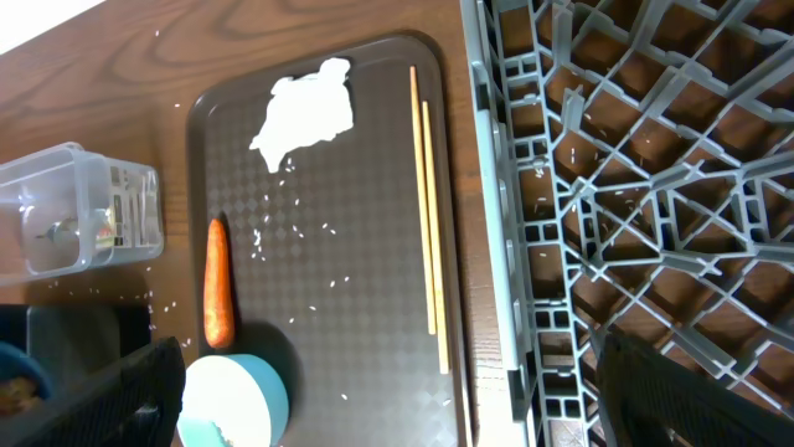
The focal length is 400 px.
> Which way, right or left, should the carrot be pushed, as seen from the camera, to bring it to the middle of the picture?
right
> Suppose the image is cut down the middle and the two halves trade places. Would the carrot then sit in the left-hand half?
no
